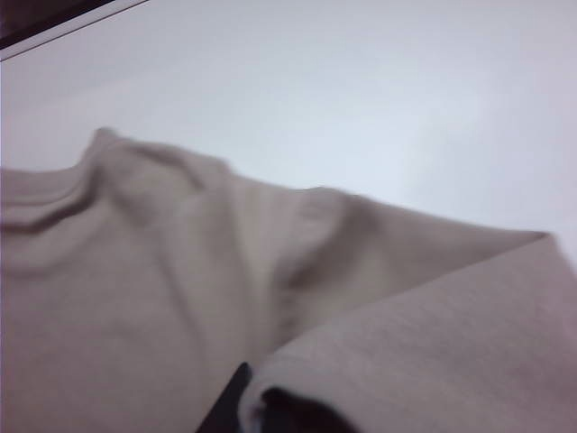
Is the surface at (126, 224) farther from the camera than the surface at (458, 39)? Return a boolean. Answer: True
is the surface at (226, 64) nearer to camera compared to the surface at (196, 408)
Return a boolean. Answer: False
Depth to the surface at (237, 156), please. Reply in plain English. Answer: Around 10.0 inches.
